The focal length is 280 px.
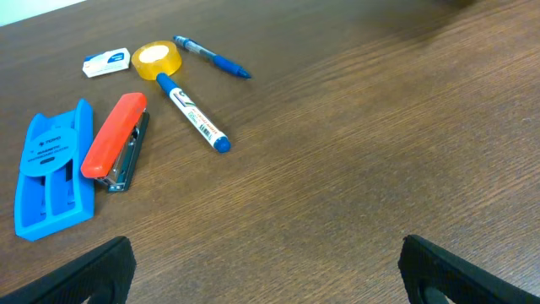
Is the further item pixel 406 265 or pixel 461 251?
pixel 461 251

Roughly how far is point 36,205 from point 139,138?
0.099 meters

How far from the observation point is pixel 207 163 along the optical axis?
9.93 inches

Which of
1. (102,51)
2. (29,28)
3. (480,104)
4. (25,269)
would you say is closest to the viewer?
(25,269)

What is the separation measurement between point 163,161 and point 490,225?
271mm

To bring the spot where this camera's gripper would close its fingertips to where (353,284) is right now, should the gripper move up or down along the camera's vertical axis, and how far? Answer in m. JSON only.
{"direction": "down", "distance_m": 0.054}

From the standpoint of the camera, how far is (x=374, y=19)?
352 millimetres

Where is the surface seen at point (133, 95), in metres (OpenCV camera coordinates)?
(-0.136, -0.058, 0.272)

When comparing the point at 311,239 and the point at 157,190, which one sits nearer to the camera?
the point at 311,239

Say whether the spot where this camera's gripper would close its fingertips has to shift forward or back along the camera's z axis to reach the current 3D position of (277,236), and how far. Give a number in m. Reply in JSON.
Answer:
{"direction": "forward", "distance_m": 0.112}

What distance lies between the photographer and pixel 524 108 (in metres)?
0.248

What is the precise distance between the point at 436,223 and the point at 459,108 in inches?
4.85

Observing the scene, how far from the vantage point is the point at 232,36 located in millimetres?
365

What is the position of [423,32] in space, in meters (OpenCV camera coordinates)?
(0.185, -0.145, 0.327)

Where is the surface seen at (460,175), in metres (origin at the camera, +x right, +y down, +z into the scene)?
(0.153, 0.018, 0.218)

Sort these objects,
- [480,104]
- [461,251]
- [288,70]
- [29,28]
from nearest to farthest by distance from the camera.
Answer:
1. [461,251]
2. [480,104]
3. [288,70]
4. [29,28]

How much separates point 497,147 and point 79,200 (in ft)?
1.144

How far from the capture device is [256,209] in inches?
8.69

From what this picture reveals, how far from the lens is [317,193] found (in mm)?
223

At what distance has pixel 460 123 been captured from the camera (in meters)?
0.247

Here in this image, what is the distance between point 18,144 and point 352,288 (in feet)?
1.182

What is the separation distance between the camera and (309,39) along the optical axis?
344 mm

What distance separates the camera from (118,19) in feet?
1.410

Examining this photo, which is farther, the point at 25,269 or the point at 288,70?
the point at 288,70

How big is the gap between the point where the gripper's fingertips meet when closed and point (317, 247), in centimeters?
11.5

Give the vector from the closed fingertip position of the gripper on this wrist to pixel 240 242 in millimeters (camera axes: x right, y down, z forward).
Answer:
(-21, 34, 112)
